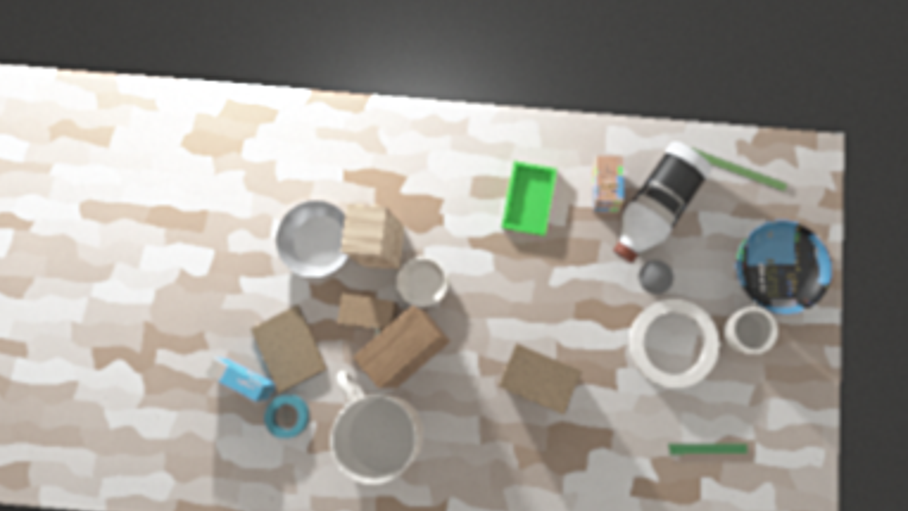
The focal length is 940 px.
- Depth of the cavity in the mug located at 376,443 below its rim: 8cm
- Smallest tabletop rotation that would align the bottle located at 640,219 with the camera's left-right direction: 54°
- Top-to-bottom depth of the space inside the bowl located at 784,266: 3cm
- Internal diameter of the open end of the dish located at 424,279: 6cm
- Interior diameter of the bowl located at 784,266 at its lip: 11cm
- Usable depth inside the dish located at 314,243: 3cm
